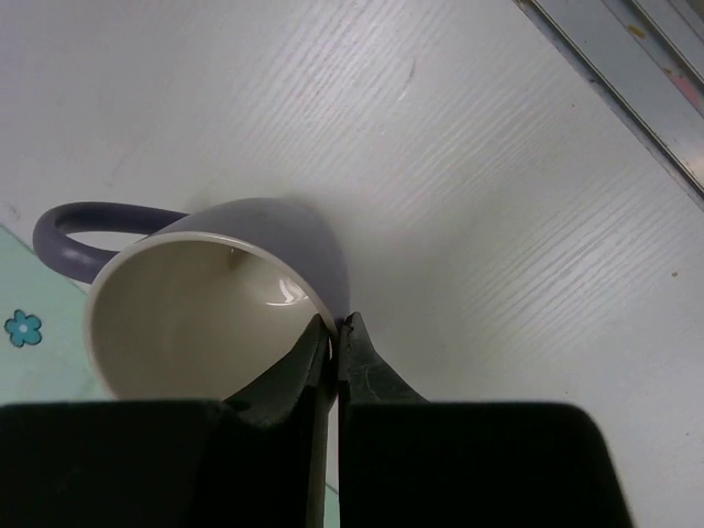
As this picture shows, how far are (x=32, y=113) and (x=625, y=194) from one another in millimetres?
314

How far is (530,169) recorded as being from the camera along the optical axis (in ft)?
0.706

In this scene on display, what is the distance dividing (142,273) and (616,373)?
246 mm

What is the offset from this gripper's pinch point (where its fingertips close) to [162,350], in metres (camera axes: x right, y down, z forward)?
(-0.069, 0.013, 0.018)

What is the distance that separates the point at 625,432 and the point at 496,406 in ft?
0.911

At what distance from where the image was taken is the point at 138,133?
231 mm

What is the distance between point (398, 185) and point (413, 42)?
0.067 m

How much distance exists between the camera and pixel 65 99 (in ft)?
0.754

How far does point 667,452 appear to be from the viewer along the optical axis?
252 mm

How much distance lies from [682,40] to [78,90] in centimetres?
29.7

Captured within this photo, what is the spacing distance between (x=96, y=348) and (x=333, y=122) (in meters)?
0.147

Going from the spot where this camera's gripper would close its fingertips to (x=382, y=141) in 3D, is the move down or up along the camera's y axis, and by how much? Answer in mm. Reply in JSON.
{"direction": "up", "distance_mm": 83}

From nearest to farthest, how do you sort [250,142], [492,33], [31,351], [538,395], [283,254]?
1. [283,254]
2. [492,33]
3. [250,142]
4. [538,395]
5. [31,351]

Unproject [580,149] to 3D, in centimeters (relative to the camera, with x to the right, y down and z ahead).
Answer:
(11.0, -5.8, 21.0)

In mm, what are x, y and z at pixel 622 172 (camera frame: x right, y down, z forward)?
(131, -47, 211)

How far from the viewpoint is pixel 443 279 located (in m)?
0.236

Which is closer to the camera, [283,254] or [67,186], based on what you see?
[283,254]

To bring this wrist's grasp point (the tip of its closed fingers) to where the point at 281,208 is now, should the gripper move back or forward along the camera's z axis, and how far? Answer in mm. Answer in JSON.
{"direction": "forward", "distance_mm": 77}

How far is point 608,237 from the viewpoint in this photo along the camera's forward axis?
0.221 metres

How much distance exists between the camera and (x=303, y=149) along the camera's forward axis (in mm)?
224

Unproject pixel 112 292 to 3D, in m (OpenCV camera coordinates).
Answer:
(-0.077, 0.008, 0.138)

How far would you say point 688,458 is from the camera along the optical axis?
0.826ft

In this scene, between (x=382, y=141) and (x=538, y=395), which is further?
(x=538, y=395)

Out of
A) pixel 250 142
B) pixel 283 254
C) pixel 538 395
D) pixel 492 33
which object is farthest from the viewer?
pixel 538 395

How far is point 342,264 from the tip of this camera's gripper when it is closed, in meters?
0.090

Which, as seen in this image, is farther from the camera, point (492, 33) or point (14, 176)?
point (14, 176)

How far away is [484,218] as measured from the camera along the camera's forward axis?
225mm
